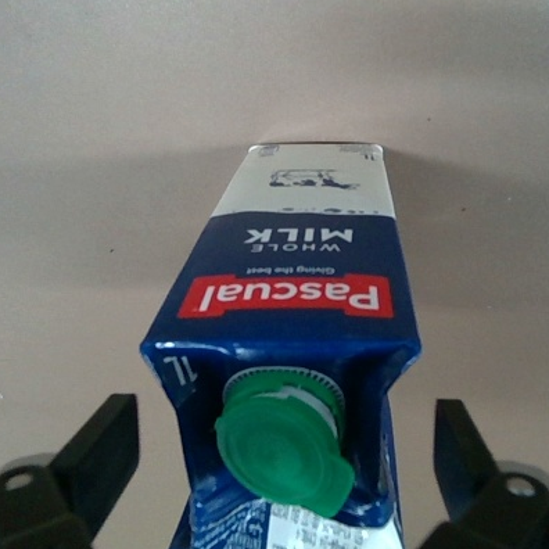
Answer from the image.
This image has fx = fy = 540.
[INFO] closer to viewer the carton vs the green cap: The green cap
[INFO] the green cap @ (x=284, y=445) to the carton @ (x=287, y=290) dist: 4.1 cm
[INFO] width (the green cap): 2.9 cm
